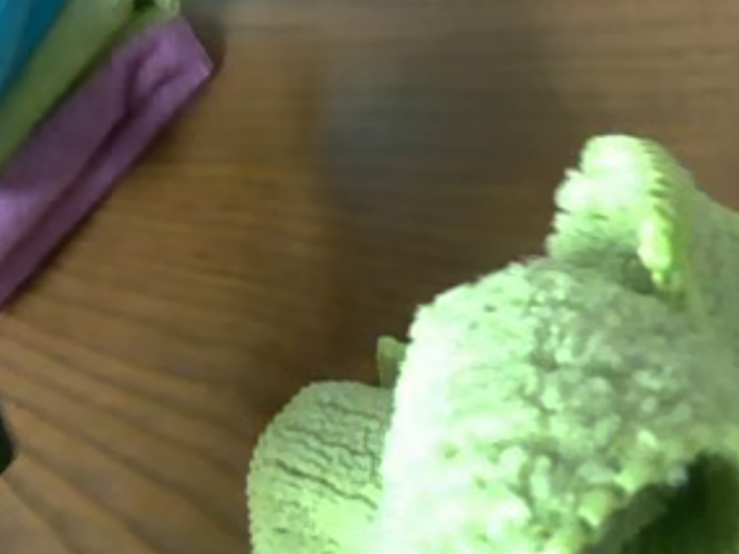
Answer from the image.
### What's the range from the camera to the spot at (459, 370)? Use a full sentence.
In this image, the depth of the spot at (459, 370) is roughly 8.8 cm.

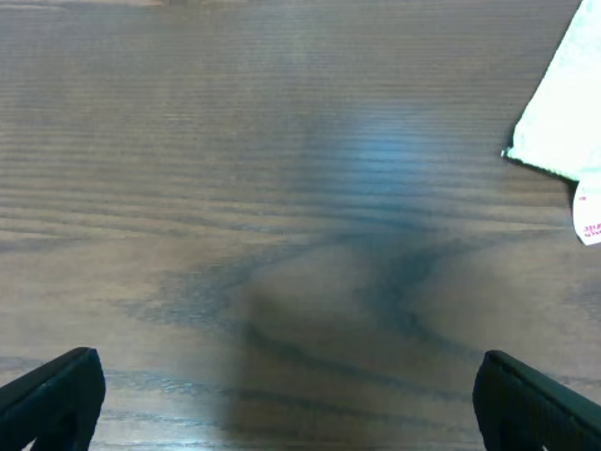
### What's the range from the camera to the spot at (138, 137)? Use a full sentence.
In this image, the depth of the spot at (138, 137) is roughly 24.1 cm.

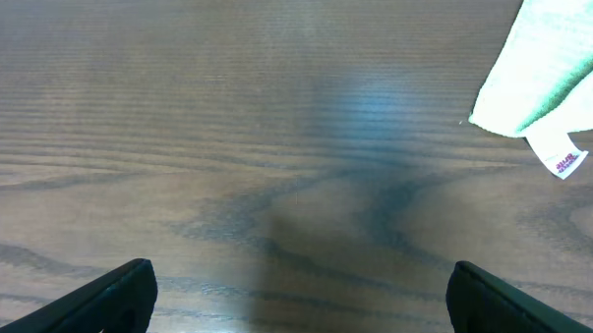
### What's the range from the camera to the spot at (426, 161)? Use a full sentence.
In this image, the depth of the spot at (426, 161) is roughly 21.2 cm.

